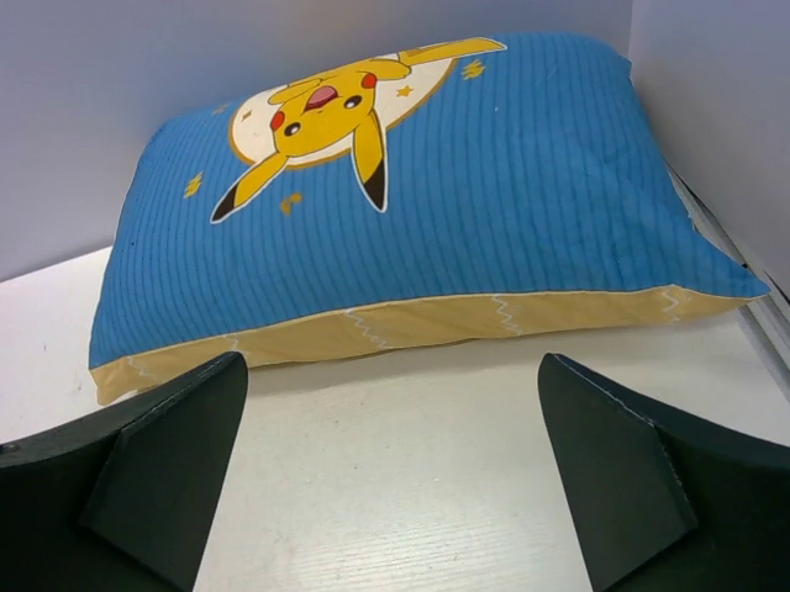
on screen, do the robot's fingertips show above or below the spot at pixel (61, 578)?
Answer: In the picture, the robot's fingertips are above the spot at pixel (61, 578).
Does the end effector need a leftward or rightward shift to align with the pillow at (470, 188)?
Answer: From the hand's current position, the pillow is to the right.
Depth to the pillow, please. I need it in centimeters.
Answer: The camera depth at the pillow is 37.7 centimeters.
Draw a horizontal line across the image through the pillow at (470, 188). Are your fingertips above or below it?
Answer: In the image, the fingertips are below the pillow at (470, 188).
